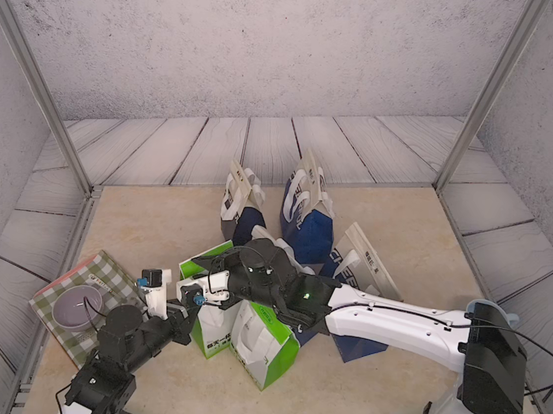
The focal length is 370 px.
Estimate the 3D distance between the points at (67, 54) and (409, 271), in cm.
106.5
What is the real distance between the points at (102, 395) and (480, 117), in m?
1.132
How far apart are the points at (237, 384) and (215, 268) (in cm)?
34.4
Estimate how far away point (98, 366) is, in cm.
61.3
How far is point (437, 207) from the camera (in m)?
1.188
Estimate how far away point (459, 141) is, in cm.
111.9
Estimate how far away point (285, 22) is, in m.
0.886
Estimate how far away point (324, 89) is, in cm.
101.5
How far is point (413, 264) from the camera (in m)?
1.038
